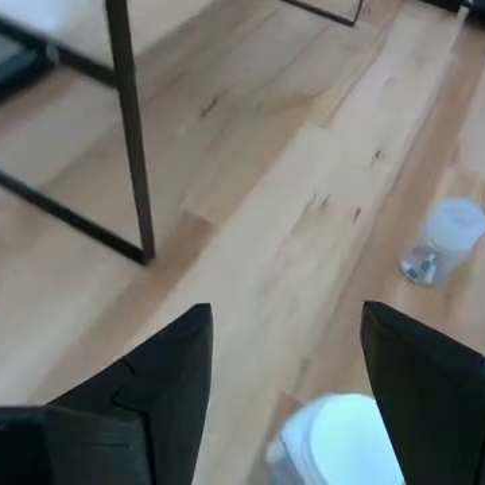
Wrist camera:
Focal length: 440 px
Question: What's the horizontal offset of the white cap @ x=456, y=227 from the tool tip in this view? Roughly is fine. Say it as you would aloud.
Answer: twelve centimetres to the right

Question: Along the gripper's pointing direction, how far is the fingertip plane from the white cap @ x=456, y=227? Roughly is fine. Say it as you would aloud.
Answer: sixteen centimetres

